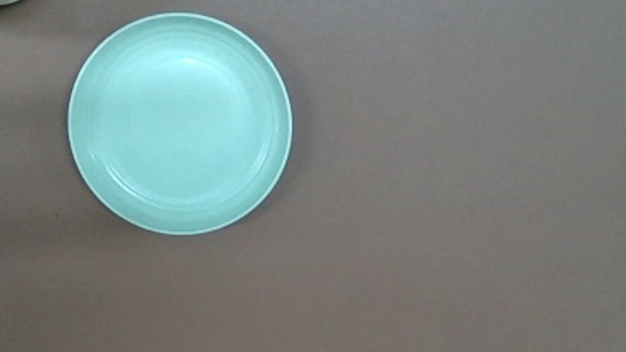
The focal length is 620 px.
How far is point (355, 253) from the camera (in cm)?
61.5
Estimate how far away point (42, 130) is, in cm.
57.2
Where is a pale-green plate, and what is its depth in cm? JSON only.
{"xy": [180, 122], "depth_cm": 56.5}
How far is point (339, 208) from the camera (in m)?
0.601
